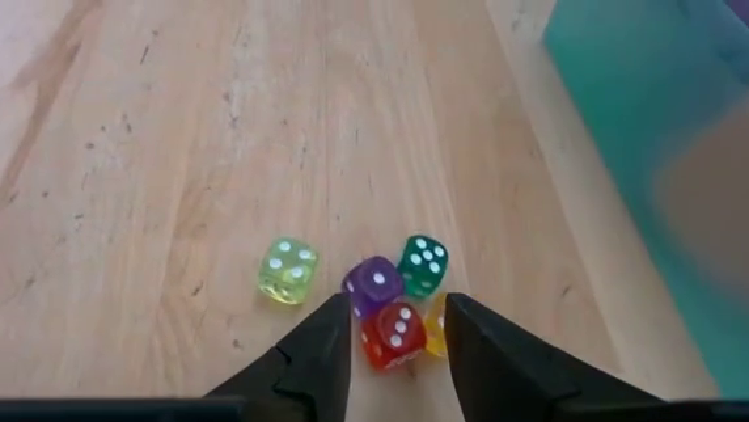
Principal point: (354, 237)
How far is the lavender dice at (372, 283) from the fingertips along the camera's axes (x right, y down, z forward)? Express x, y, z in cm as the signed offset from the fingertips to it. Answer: -0.6, -0.6, 0.8
